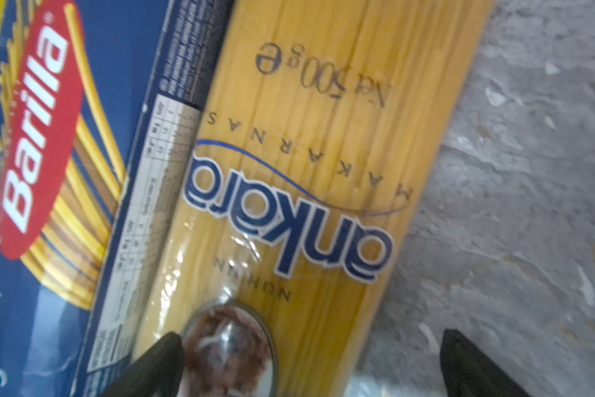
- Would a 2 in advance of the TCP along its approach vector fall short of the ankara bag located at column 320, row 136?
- No.
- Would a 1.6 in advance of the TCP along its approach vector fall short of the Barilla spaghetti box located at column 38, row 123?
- No.
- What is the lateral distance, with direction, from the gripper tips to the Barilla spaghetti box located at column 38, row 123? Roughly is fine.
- Probably 3 in to the left.
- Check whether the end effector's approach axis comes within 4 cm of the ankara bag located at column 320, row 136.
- No.
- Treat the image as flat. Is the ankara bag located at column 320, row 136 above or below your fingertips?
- The ankara bag located at column 320, row 136 appears above the fingertips in the image.
